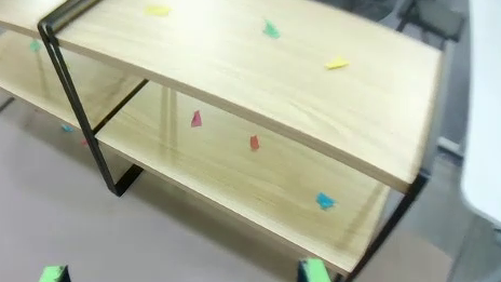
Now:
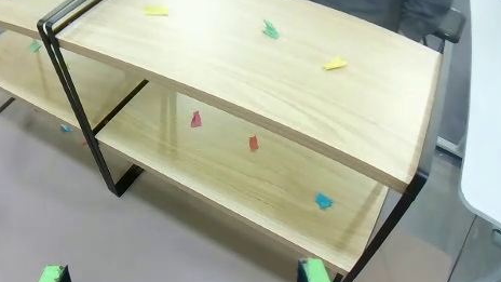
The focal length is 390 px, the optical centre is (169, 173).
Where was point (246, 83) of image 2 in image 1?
[247, 83]
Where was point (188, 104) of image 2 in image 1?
[188, 103]
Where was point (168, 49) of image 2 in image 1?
[169, 48]
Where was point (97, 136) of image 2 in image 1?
[97, 136]
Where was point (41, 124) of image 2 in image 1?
[41, 124]
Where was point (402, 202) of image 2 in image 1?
[404, 202]
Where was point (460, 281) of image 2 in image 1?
[461, 281]
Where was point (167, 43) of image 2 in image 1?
[168, 43]
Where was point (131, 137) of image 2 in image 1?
[131, 137]
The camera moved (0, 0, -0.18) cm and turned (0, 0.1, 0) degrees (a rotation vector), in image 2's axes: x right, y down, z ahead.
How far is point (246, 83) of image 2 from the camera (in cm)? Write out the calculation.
Match in image 1: (247, 83)
Lens distortion: small
With the camera's turn undone = (247, 83) rotated by (0, -0.1, 0) degrees = (246, 83)
Parallax in x = 246 - 246 = 0 px, too small to triangulate
Depth by eye ≈ 34.1 cm
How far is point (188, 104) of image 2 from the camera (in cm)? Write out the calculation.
Match in image 1: (188, 103)
Lens distortion: small
With the camera's turn undone = (188, 103) rotated by (0, -0.1, 0) degrees = (187, 103)
Parallax in x = 187 - 188 = -1 px, too small to triangulate
Depth by eye ≈ 58.6 cm
